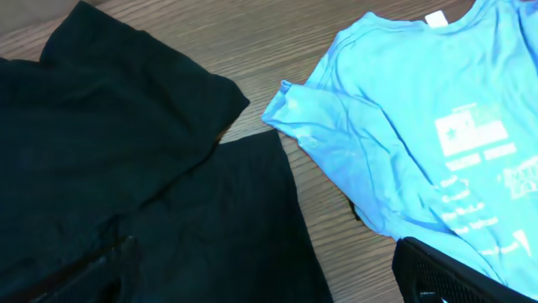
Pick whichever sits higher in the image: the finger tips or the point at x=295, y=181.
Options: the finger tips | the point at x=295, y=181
the point at x=295, y=181
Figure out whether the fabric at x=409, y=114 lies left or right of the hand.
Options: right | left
right
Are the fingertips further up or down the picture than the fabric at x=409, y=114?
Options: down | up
down
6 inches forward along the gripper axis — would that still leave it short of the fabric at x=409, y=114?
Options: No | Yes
Yes
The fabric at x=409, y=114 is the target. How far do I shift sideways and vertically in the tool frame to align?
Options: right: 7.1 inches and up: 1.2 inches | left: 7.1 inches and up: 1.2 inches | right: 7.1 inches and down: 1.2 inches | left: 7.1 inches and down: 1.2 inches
right: 7.1 inches and down: 1.2 inches
